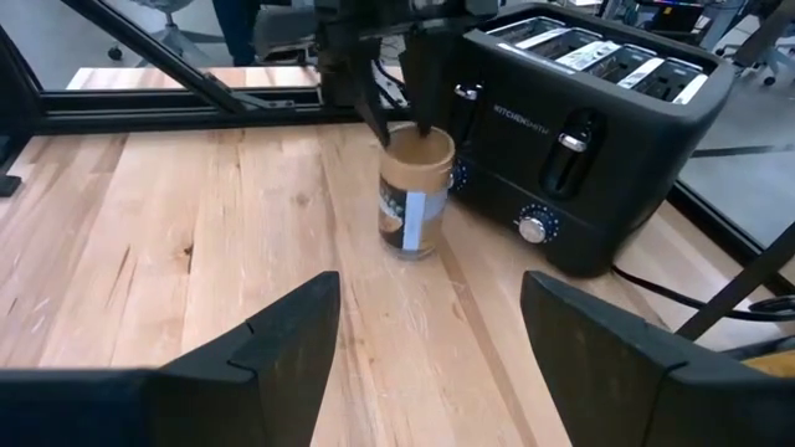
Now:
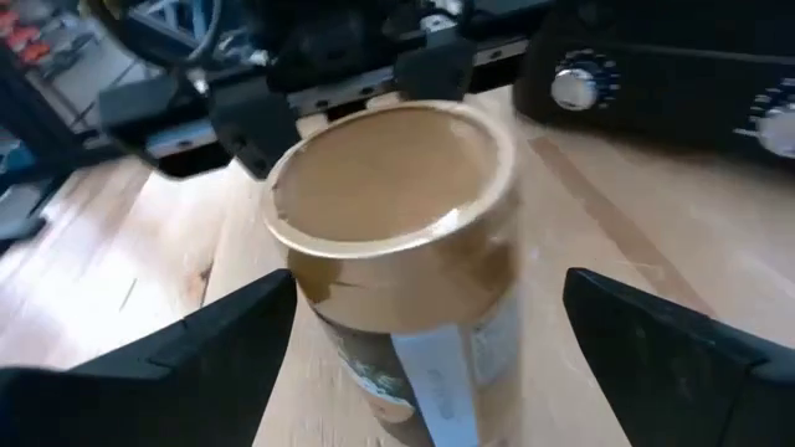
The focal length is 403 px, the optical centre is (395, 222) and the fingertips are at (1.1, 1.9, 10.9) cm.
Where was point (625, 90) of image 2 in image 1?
[470, 184]
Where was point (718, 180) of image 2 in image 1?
[504, 244]
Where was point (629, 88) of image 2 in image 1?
[472, 184]
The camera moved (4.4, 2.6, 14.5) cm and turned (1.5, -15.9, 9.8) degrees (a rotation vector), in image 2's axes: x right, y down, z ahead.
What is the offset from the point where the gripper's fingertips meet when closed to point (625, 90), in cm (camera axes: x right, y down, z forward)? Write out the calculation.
Match in image 1: (470, 184)
Lens distortion: small
Corrected for the turn = (470, 184) rotated by (-1.5, 15.9, -9.8) degrees = (587, 168)
Parallax in y = 168 - 90 = 78 px
Pixels from centre = 168 - 222 = -54 px
Depth = (focal length · move down - pixels from centre · move ahead) / parallax = (403 · 2.6 - (-54) · 14.5) / 78 = (1047.8 - (-783)) / 78 = 1830.8 / 78 = 23.5 cm
Right of the camera ≈ 13.6 cm
Down from the camera ≈ -7.8 cm
From the fingertips = (right, down, depth) - fingertips = (13.6, -7.8, 23.5) - (1.1, 1.9, 10.9) = (12.5, -9.7, 12.6) cm
Between the fingers? no
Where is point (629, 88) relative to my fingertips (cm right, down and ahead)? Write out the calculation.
Match in image 1: (472, 184)
Lens distortion: small
Corrected for the turn = (472, 184) rotated by (-1.5, 15.9, -9.8) degrees = (589, 168)
Parallax in y = 168 - 88 = 80 px
Pixels from centre = 168 - 222 = -54 px
Depth = (focal length · move down - pixels from centre · move ahead) / parallax = (403 · 2.6 - (-54) · 14.5) / 80 = (1047.8 - (-783)) / 80 = 1830.8 / 80 = 22.9 cm
Right of the camera = (x - centre x) · depth / focal length = (629 - 395) · 22.9 / 403 = 13.3 cm
Down from the camera = (y - centre y) · depth / focal length = (88 - 222) · 22.9 / 403 = -7.6 cm
From the fingertips = (right, down, depth) - fingertips = (13.3, -7.6, 22.9) - (1.1, 1.9, 10.9) = (12.2, -9.5, 12.0) cm
Between the fingers? no
